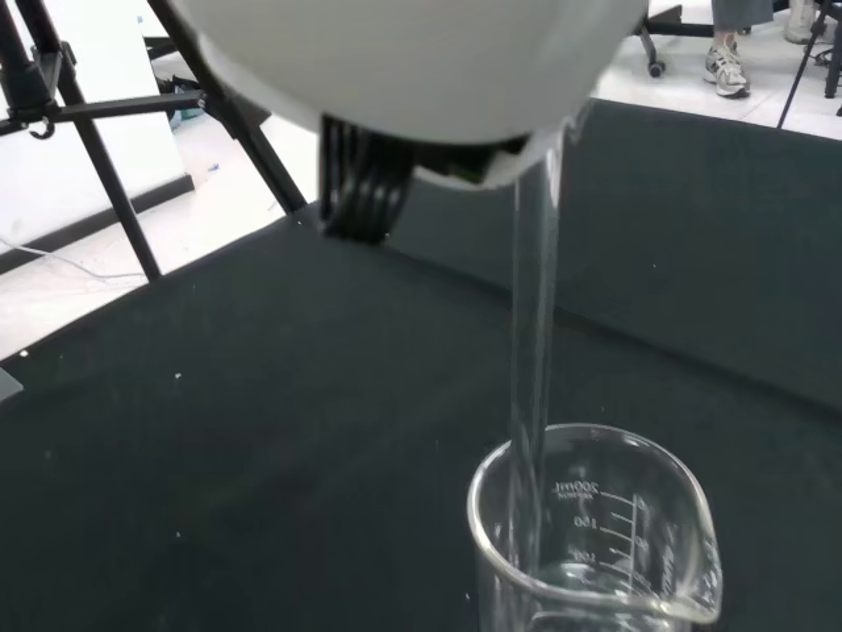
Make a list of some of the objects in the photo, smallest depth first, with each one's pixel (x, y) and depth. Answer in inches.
clear glass beaker: [629, 543], 10.6 in
black metal tripod: [45, 88], 26.5 in
white sneaker: [722, 69], 110.9 in

